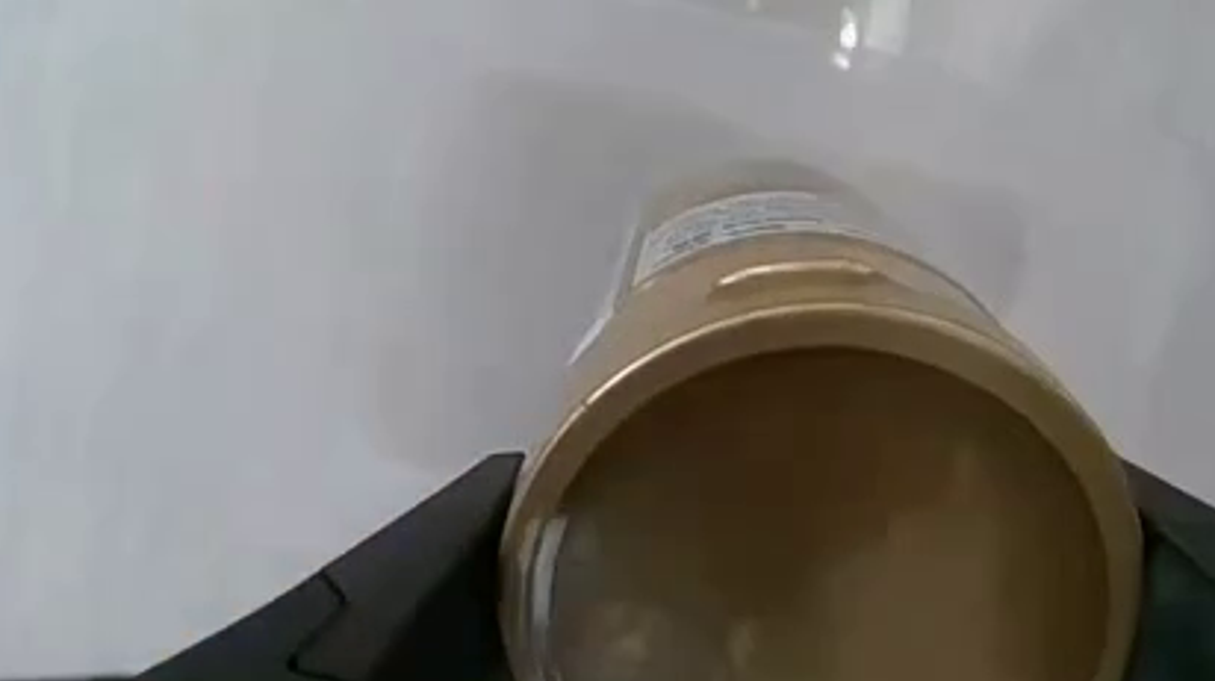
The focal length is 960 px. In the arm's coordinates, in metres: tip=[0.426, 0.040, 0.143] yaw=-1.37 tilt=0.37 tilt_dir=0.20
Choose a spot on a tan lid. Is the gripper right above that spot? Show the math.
Tan lid: at (818, 596)
Spot straight below the gripper: (793, 504)
Offset right in the image ≈ 0.000 m
Offset up in the image ≈ -0.006 m
Image right, in the arm's axes = (cos(yaw), sin(yaw)) = (cos(-1.37), sin(-1.37)) = (0.199, -0.980)
Image up, in the arm's axes = (-sin(yaw), cos(yaw)) = (0.980, 0.199)
Move = offset right * image right + offset up * image up = 0.000 * (0.199, -0.980) + (-0.006) * (0.980, 0.199) = (-0.006, -0.001) m
Goal = tip + move = (0.426, 0.040) + (-0.006, -0.001) = (0.420, 0.039) m
Length of the move = sqrt((-0.006)^2 + (-0.001)^2) = 0.006 m
Lined up (within 0.02 m)? 0.006 < 0.02, so yes
